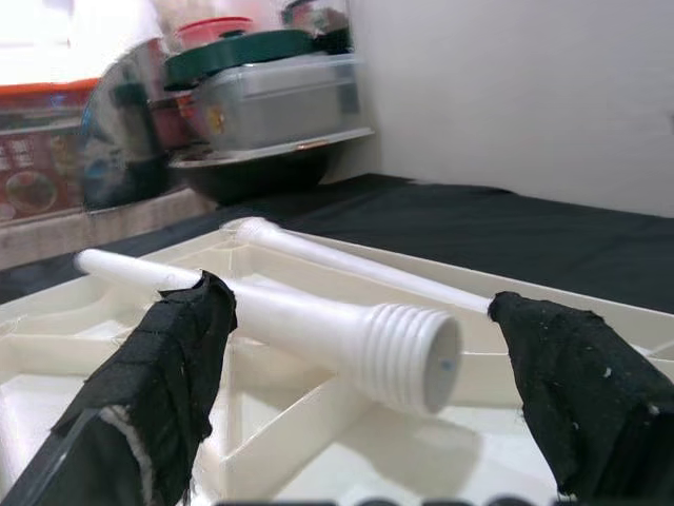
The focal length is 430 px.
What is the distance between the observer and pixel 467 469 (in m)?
0.203

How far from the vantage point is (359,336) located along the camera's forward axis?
198mm

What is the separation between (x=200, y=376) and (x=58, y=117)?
1040 millimetres

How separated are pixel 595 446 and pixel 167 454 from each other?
0.224 ft

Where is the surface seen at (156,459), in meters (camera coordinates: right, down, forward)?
(-0.028, 0.031, 0.064)

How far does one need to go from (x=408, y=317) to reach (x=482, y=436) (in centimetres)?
8.3

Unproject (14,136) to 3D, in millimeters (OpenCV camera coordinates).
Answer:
(-675, -243, 870)

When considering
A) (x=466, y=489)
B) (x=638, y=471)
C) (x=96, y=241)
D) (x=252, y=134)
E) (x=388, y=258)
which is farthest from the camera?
(x=96, y=241)

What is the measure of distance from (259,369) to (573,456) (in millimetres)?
216

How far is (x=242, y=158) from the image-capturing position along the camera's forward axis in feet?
2.473

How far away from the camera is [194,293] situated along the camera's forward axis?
8.6 centimetres

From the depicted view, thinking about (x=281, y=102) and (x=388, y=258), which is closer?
(x=388, y=258)

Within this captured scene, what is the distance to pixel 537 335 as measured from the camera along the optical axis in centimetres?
8.6

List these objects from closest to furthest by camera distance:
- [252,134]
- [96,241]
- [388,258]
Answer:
[388,258], [252,134], [96,241]

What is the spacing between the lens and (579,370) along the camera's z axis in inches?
2.88

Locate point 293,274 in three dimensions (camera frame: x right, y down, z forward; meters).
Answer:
(-0.047, 0.019, 0.404)

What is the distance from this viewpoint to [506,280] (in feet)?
0.909

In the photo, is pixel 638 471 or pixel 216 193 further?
pixel 216 193

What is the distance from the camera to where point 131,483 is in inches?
2.37

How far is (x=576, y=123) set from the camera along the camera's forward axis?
55.6 centimetres

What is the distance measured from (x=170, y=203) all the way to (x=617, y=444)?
1051 mm

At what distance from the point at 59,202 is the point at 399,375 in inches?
39.31

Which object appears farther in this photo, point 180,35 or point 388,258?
point 180,35
